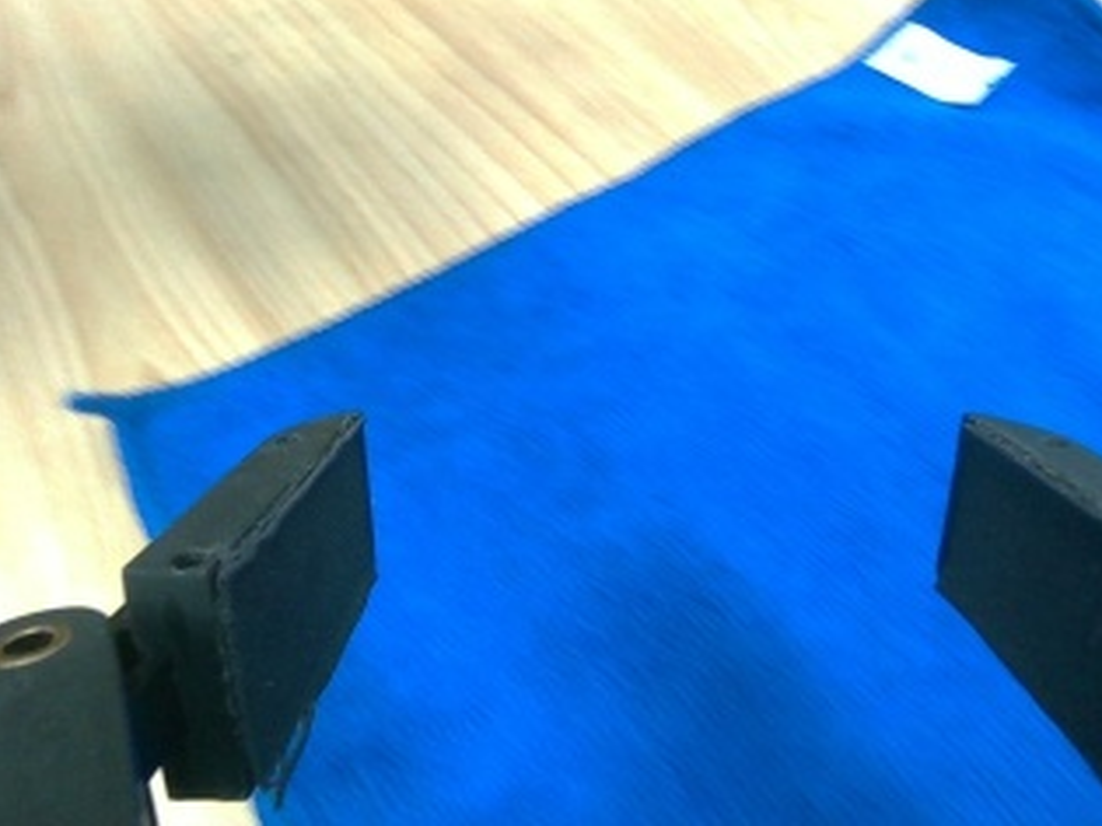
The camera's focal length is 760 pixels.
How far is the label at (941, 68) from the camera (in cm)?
24.5
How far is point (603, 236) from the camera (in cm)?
20.7
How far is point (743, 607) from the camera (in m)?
0.150
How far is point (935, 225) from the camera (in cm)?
20.4
